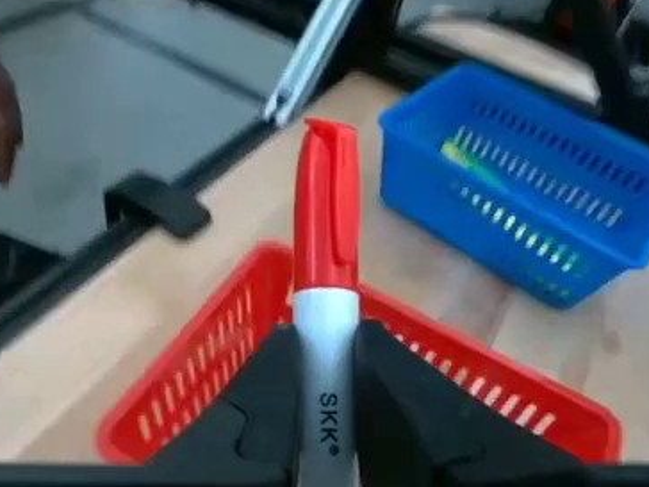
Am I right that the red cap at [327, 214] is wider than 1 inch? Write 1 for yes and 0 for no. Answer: 0
